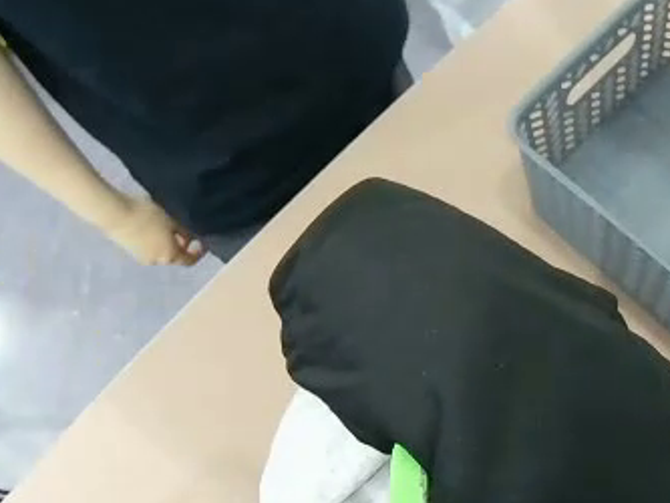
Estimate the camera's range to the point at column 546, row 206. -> 53.9 cm
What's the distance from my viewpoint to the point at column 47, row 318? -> 177.7 cm
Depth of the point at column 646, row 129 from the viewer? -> 58.1 cm
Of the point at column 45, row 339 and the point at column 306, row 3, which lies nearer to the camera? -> The point at column 306, row 3
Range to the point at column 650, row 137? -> 57.8 cm
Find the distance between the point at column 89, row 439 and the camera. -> 63.3 cm
